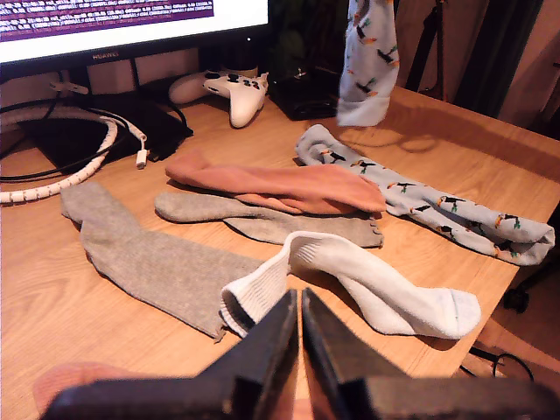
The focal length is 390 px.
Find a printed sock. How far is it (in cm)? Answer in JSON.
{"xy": [520, 241], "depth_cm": 40.3}
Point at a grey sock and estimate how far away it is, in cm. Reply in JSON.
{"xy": [267, 225], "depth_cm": 41.3}
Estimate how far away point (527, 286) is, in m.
1.392
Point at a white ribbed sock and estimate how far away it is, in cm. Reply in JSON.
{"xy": [395, 306], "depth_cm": 31.6}
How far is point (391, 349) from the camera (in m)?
0.316
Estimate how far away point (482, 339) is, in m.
1.250
